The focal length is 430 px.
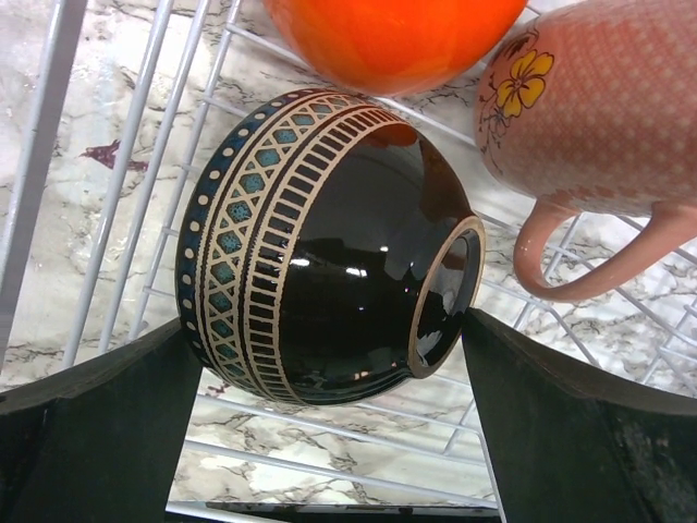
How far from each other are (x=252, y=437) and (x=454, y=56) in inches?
9.25

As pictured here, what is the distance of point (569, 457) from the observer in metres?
0.078

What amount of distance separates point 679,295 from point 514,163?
20.9 cm

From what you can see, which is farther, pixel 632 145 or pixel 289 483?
pixel 289 483

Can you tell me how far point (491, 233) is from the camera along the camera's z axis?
0.245m

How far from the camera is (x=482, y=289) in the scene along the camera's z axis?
0.257m

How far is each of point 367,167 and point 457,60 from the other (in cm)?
7.8

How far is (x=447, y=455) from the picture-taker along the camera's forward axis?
0.296 meters

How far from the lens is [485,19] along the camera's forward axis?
0.141 meters

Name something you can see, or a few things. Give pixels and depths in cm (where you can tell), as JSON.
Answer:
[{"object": "orange bowl", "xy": [392, 38], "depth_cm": 14.0}, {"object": "dish rack", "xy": [45, 119]}, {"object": "dark bowl", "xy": [316, 251], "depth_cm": 10.1}]

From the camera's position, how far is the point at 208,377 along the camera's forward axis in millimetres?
245

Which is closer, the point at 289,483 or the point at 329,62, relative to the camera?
the point at 329,62

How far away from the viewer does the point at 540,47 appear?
0.148 m

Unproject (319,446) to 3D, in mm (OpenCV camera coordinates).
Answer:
(-21, 118, 275)

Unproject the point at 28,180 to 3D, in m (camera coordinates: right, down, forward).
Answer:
(-0.074, -0.019, 0.096)

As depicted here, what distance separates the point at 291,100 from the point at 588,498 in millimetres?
111

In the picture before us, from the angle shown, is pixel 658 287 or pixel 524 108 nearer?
pixel 524 108

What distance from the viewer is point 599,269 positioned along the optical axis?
0.140 meters
